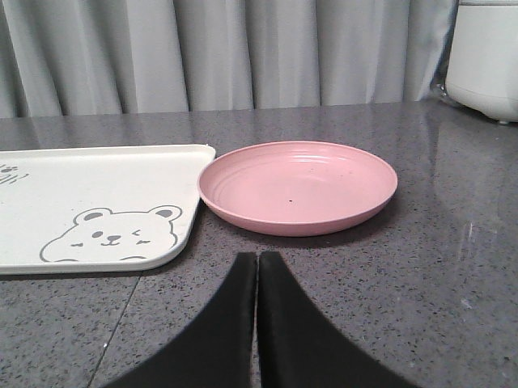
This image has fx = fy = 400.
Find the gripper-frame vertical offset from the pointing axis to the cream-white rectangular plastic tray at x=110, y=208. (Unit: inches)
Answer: Down 3.9 inches
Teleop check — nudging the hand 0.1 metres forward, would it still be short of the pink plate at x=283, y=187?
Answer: Yes
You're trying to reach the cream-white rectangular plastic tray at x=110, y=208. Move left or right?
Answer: Left
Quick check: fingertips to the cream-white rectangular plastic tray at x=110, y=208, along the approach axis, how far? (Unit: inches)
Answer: 10.7 inches
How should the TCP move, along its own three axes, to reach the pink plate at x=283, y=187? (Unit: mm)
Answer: Right 31 millimetres; down 87 millimetres; forward 291 millimetres
